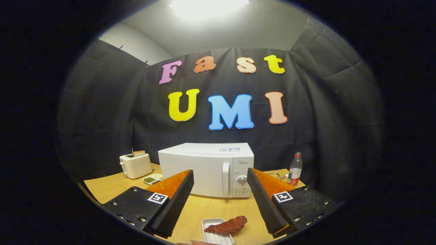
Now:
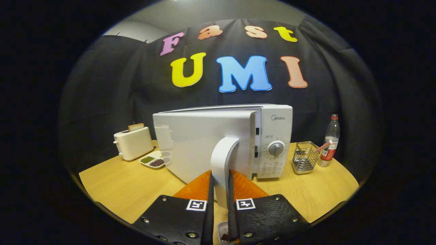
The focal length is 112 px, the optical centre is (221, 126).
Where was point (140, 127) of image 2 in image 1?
[142, 153]
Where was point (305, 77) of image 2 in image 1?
[285, 112]
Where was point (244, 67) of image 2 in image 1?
[231, 107]
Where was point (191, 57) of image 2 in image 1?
[186, 92]
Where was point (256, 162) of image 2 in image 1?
[230, 187]
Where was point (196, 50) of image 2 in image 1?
[191, 84]
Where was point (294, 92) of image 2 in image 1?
[274, 127]
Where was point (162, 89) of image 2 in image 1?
[160, 119]
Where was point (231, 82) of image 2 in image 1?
[219, 120]
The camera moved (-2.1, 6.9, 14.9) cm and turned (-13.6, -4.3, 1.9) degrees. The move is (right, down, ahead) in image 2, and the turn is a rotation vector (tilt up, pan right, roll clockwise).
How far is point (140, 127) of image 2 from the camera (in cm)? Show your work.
Match in image 1: (142, 153)
Lens distortion: too large to triangulate
Depth: about 48.4 cm
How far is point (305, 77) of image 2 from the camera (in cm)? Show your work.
Match in image 1: (285, 112)
Lens distortion: too large to triangulate
Depth: about 54.1 cm
